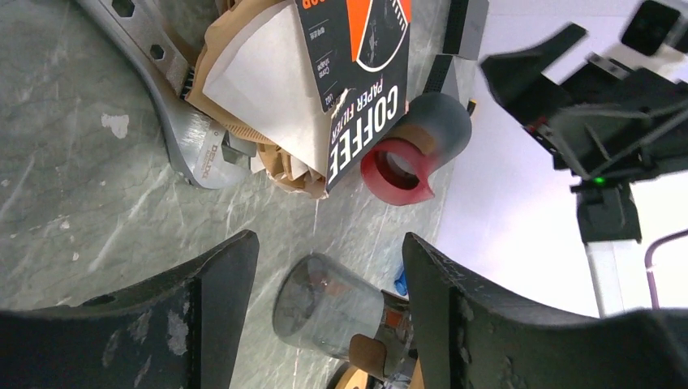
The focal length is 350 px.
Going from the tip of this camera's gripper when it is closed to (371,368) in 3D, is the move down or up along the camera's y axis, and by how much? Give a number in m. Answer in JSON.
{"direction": "down", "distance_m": 0.118}

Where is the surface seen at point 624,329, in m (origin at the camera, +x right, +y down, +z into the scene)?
(0.030, 0.014, 0.037)

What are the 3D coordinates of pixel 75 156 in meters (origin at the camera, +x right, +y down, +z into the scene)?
(-0.113, -0.017, 0.145)

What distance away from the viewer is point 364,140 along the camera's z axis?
0.858 feet

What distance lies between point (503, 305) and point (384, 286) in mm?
536

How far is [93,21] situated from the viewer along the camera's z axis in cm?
13.9

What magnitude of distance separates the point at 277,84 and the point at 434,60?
0.411 m

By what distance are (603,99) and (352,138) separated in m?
0.248

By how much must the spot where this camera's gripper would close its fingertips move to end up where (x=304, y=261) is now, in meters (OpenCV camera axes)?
(-0.030, 0.043, 0.181)

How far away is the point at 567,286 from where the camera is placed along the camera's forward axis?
32.39 inches

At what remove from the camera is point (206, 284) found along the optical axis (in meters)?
0.093

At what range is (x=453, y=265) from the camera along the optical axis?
0.107m

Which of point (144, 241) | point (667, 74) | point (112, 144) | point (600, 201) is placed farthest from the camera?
point (600, 201)

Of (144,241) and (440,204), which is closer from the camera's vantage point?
(144,241)

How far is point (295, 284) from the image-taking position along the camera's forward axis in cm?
30.9

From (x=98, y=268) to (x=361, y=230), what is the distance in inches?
12.07

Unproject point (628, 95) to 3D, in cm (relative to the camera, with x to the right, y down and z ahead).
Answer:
(24.7, -8.8, 29.9)

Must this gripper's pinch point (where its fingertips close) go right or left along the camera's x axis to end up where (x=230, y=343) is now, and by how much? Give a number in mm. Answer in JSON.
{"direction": "left", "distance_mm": 31}

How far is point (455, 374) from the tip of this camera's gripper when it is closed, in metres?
0.081

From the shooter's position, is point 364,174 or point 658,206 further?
point 658,206

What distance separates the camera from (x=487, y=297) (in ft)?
0.260

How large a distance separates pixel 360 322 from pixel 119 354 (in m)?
0.245

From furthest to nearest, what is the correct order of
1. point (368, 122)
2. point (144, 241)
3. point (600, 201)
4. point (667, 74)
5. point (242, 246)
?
1. point (600, 201)
2. point (667, 74)
3. point (368, 122)
4. point (144, 241)
5. point (242, 246)

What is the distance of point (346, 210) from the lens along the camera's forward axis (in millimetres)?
386

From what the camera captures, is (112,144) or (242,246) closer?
(242,246)

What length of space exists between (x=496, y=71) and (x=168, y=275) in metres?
0.340

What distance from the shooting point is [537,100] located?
1.160 ft
